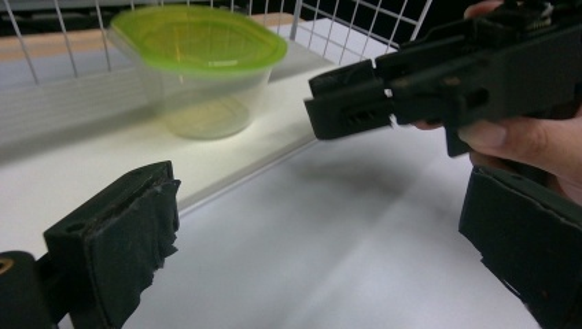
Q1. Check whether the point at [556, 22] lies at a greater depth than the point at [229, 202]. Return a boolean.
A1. false

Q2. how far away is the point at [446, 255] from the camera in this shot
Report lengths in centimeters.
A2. 19.9cm

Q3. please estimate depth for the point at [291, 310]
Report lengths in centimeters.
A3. 15.2cm

